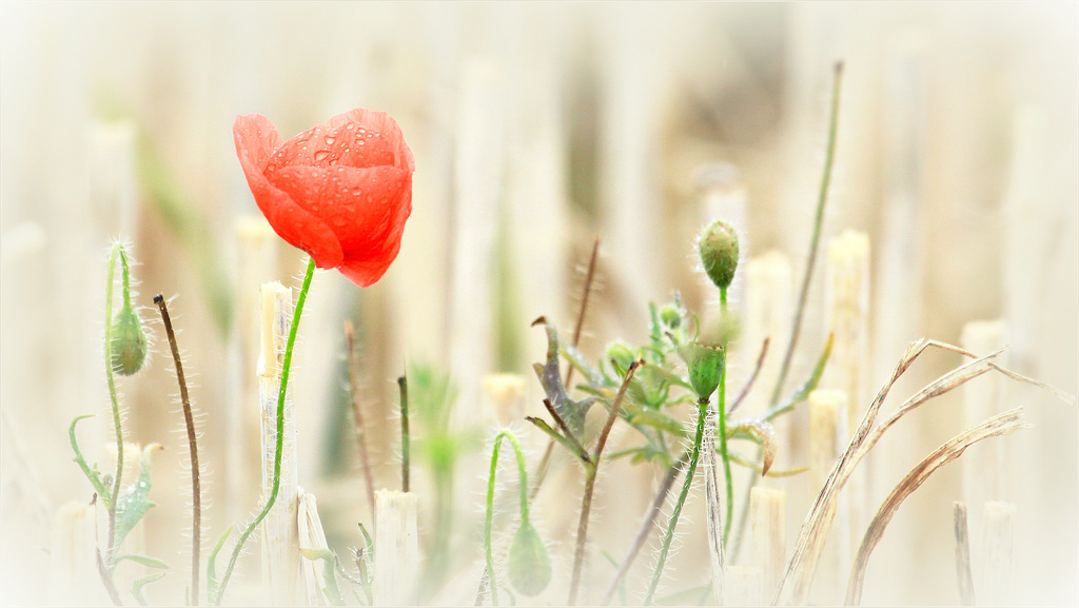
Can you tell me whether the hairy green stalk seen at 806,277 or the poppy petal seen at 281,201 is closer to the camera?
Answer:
The poppy petal is closer.
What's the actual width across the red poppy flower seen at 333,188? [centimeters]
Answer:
Roughly 5.0 centimeters.
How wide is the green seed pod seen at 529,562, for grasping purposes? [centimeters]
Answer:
Something like 1.1 centimeters.
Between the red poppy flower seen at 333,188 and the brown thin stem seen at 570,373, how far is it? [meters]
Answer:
My estimate is 0.097 meters.
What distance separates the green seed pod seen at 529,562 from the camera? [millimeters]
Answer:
Roughly 331 millimeters from the viewpoint.
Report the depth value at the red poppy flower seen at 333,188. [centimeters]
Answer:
The depth is 30.7 centimeters.
